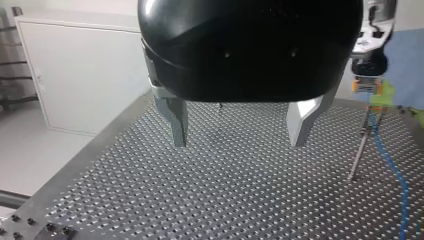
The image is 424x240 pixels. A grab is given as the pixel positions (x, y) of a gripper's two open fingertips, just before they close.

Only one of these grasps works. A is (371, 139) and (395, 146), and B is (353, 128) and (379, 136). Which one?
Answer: B

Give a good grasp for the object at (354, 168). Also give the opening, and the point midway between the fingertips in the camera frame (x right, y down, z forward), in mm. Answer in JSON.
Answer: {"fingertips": [[355, 129], [377, 135]], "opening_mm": 40, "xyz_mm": [291, 5, 589]}

